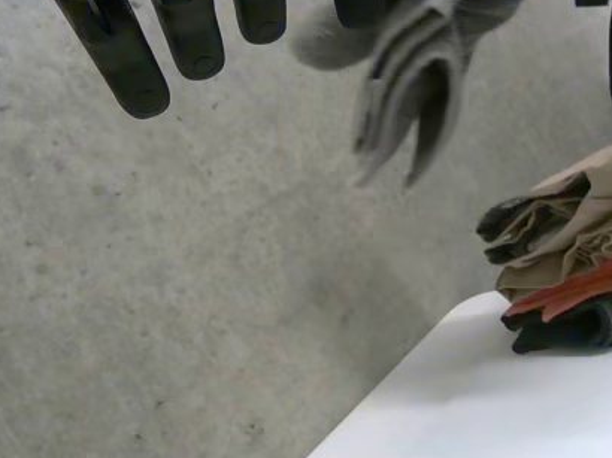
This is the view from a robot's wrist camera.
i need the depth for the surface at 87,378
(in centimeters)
around 62.1 cm
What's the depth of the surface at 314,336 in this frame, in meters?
around 0.790 m
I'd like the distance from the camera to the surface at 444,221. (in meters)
around 1.006 m
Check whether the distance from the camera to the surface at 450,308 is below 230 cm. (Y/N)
Y
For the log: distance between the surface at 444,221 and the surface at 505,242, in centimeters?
around 38.8 cm
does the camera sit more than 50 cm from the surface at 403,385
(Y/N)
Y
